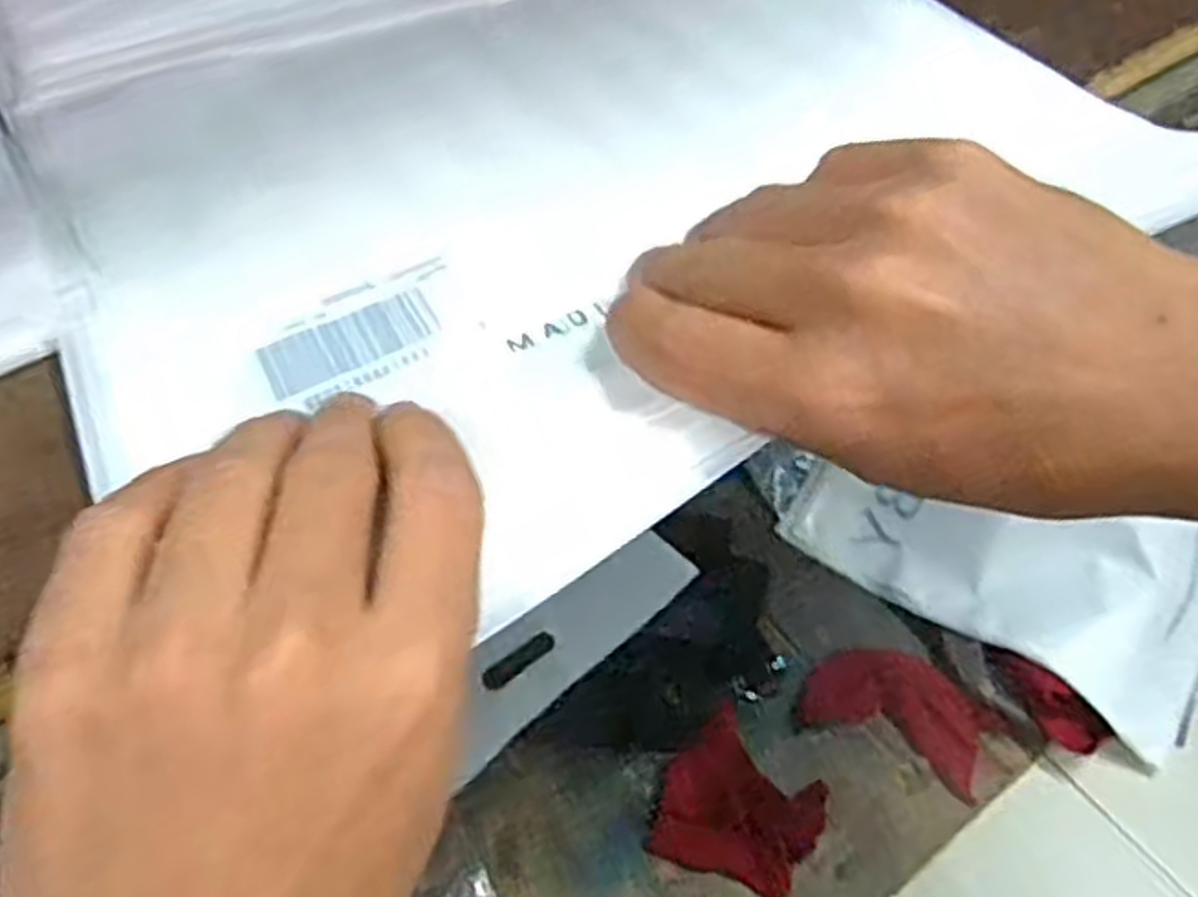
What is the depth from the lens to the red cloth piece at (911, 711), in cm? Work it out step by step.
Edge pixels: (806, 676), (984, 762)
True span across the view ≈ 16.8 cm
Apparent span = sqrt((984 - 806)^2 + (762 - 676)^2) = 198 px
Focal length ≈ 1060 px
Distance from the camera = focal length * true span / apparent span = 1060 * 16.8 / 198 = 89.9 cm
